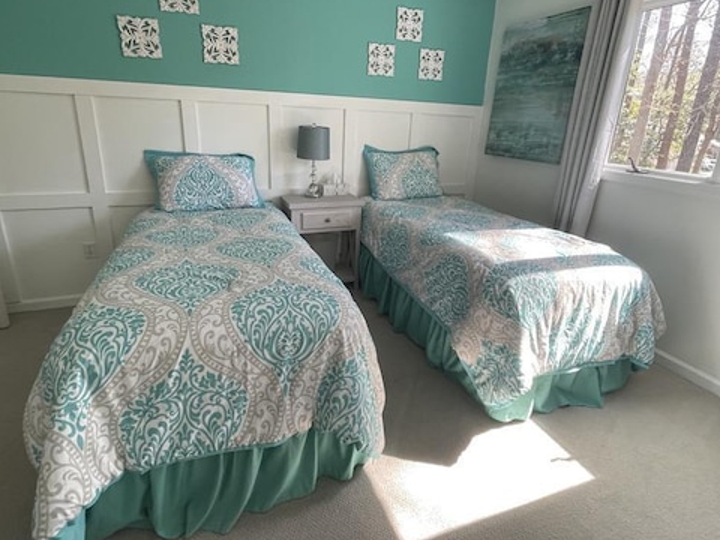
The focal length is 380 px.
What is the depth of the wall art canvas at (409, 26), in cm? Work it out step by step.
Endpoints: (409, 7), (409, 42)
True size ~ 27.0 cm
Size in the image = 42 - 7 = 35 px
Distance from the camera = focal length * true size / size in the image = 380 * 27.0 / 35 = 293.1 cm
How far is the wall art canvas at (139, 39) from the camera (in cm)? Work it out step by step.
Endpoints: (118, 36), (160, 36)
True size ~ 26.0 cm
Size in the image = 160 - 118 = 42 px
Distance from the camera = focal length * true size / size in the image = 380 * 26.0 / 42 = 235.2 cm
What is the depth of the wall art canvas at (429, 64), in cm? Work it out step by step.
Endpoints: (431, 49), (431, 81)
True size ~ 26.6 cm
Size in the image = 81 - 49 = 32 px
Distance from the camera = focal length * true size / size in the image = 380 * 26.6 / 32 = 315.9 cm
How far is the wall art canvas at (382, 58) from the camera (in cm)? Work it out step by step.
Endpoints: (381, 43), (381, 77)
True size ~ 26.3 cm
Size in the image = 77 - 43 = 34 px
Distance from the camera = focal length * true size / size in the image = 380 * 26.3 / 34 = 293.9 cm
